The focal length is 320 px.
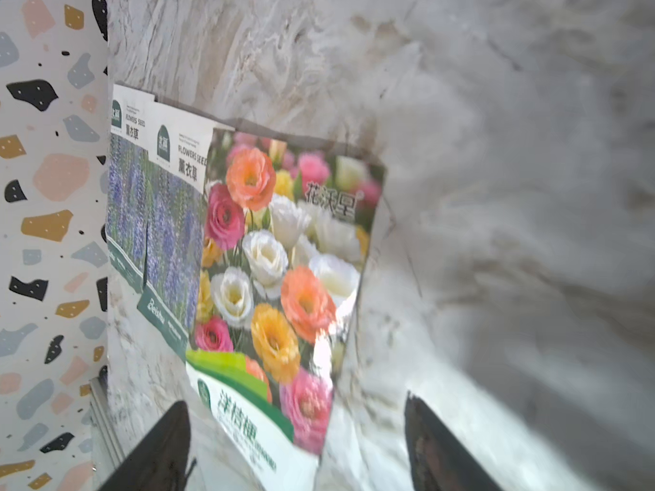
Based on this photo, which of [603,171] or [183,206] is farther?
[183,206]

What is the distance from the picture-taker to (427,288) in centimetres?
11.3

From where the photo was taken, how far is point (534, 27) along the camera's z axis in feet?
0.288

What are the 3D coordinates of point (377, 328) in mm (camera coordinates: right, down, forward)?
(18, 30, 128)

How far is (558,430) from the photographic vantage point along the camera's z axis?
94 mm

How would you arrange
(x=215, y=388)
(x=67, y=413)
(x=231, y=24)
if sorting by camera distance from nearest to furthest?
(x=231, y=24)
(x=215, y=388)
(x=67, y=413)

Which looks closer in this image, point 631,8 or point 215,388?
point 631,8

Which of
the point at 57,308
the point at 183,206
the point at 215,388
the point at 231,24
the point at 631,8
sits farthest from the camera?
the point at 57,308

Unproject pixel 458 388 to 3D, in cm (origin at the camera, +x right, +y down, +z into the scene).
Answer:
(4.1, 4.3, 11.0)

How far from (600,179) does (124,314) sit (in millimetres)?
403

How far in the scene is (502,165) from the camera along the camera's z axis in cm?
9.6

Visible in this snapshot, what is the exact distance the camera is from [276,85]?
15.1 cm

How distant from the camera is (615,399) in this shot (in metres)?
0.086

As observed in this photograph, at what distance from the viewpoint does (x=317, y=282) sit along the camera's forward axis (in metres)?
0.144

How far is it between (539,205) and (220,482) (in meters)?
0.255

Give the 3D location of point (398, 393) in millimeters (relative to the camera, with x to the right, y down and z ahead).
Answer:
(25, 51, 125)

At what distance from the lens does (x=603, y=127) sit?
82mm

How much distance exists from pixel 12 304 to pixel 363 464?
1.614 feet

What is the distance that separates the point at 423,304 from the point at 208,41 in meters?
0.183

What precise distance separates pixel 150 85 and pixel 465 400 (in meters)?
0.284

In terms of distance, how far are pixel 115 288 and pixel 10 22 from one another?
11.25 inches

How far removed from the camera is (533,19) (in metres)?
0.088

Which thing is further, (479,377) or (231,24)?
(231,24)
